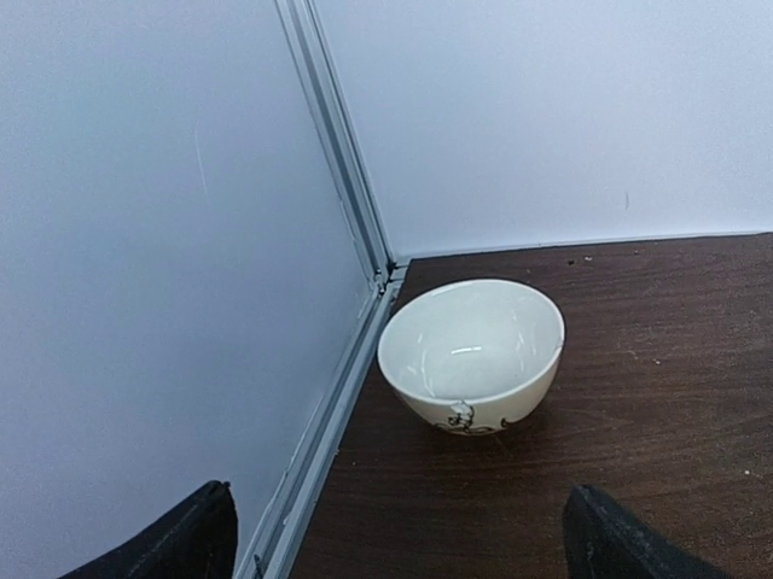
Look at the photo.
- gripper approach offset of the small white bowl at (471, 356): 18.5 cm.
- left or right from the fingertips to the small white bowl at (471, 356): Right.
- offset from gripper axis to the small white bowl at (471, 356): 5.1 cm right, 6.9 cm down.
